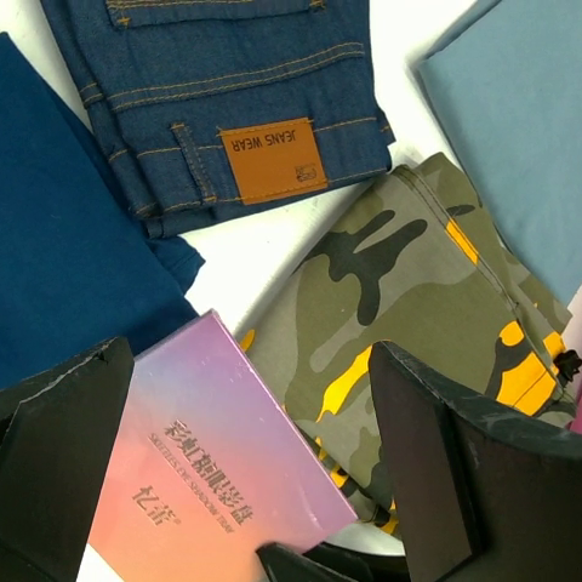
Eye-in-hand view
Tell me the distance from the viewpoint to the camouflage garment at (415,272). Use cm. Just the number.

37.0

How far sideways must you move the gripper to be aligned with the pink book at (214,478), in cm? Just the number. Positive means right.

-2.8

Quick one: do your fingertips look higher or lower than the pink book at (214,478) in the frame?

Higher.

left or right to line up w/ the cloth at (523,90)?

right

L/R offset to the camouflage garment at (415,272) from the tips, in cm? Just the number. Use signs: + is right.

12.1

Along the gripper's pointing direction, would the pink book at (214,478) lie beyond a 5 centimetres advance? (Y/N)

N.

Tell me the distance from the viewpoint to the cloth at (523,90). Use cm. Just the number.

43.8

